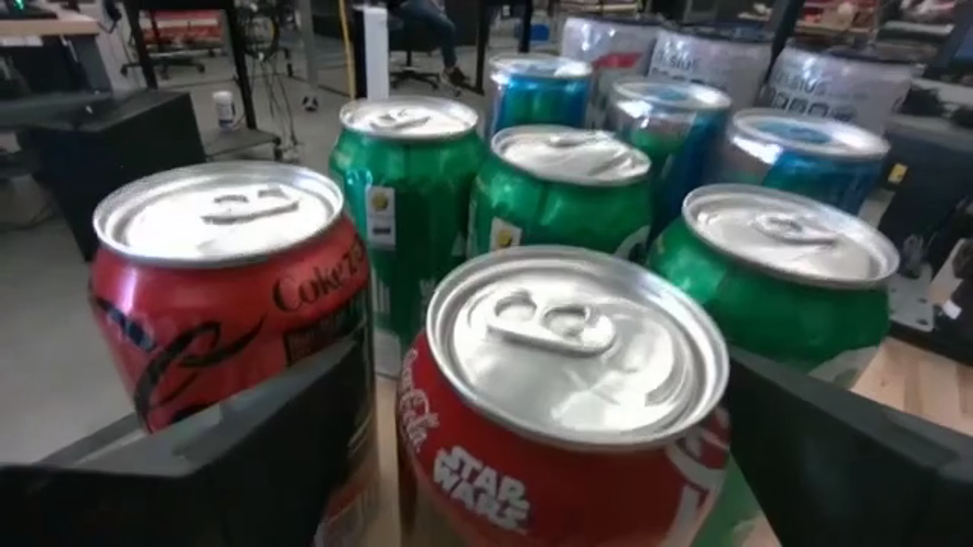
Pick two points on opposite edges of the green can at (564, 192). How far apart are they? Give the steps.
Physical span ≈ 5.8 cm
Edge pixels: (473, 190), (648, 195)
Span in pixels = √((648 − 473)² + (195 − 190)²) = 175 px
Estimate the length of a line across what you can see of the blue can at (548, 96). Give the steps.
Physical span ≈ 4.9 cm
Edge pixels: (487, 96), (587, 96)
Span in pixels = 587 − 487 = 100 px
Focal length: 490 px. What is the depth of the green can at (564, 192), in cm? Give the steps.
Depth = focal length × physical span ÷ span in pixels = 490 × 5.8 ÷ 175 = 16.2 cm
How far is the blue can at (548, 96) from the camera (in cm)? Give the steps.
Depth = focal length × physical span ÷ span in pixels = 490 × 4.9 ÷ 100 = 24.0 cm
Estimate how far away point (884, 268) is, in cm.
12.1
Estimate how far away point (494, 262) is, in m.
0.106
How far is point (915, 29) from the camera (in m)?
2.767
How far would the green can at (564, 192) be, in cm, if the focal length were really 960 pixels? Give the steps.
Depth = focal length × physical span ÷ span in pixels = 960 × 5.8 ÷ 175 = 31.8 cm
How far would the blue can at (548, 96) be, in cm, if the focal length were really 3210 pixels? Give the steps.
Depth = focal length × physical span ÷ span in pixels = 3210 × 4.9 ÷ 100 = 157.3 cm
